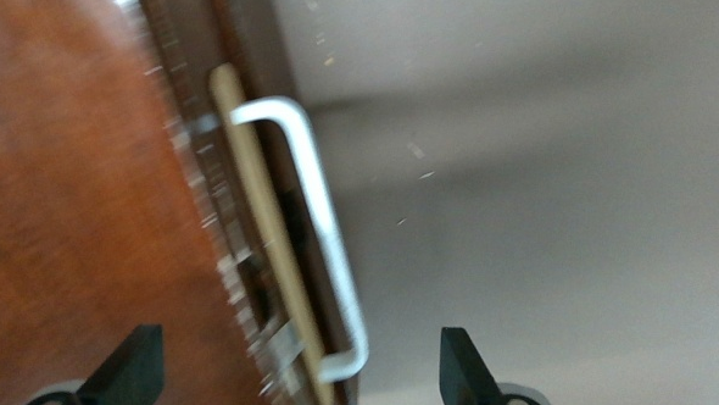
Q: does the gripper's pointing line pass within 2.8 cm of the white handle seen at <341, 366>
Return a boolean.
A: false
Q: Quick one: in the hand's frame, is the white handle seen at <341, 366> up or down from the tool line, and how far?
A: 5.5 cm down
